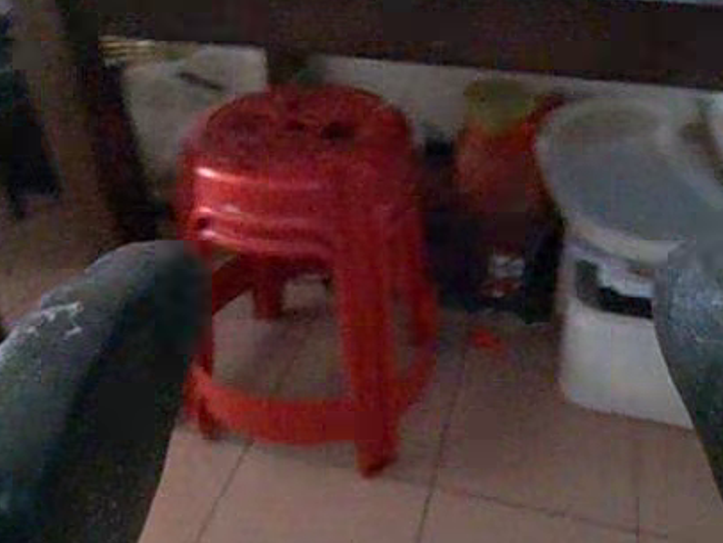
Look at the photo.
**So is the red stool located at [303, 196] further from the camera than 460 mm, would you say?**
yes

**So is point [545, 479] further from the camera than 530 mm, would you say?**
yes

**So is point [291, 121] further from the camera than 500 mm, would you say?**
yes

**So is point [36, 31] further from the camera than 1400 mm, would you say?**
no

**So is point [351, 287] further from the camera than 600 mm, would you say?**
yes

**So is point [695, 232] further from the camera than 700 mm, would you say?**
yes

